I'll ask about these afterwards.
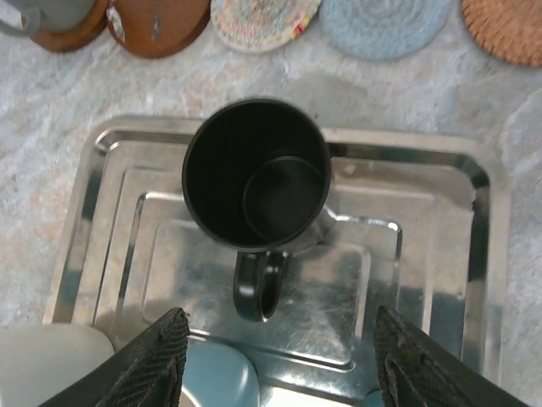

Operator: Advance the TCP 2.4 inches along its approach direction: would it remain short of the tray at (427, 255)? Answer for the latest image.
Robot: yes
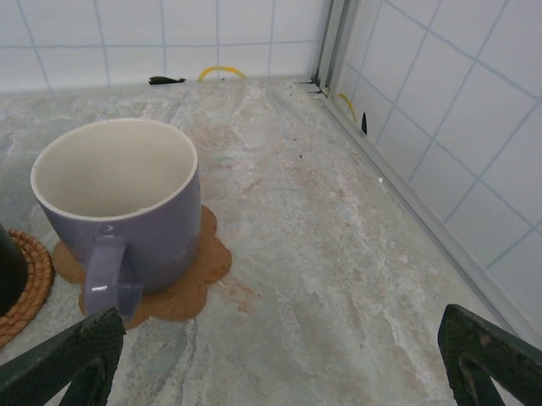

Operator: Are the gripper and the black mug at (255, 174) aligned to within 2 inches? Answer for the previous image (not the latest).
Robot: yes
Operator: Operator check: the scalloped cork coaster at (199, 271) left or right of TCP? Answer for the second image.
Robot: left
